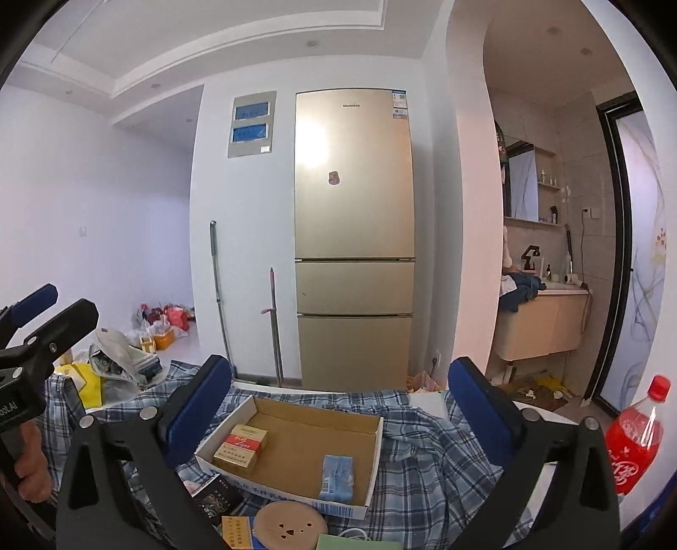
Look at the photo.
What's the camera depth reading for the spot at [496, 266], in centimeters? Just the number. 113.6
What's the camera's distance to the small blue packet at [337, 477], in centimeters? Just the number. 27.0
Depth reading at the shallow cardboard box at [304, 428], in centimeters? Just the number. 40.1
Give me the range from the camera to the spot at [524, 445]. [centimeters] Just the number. 4.8
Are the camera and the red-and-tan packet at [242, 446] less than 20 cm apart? no
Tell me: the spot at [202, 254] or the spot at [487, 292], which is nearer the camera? spot at [487, 292]
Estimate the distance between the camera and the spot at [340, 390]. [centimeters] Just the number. 121.7
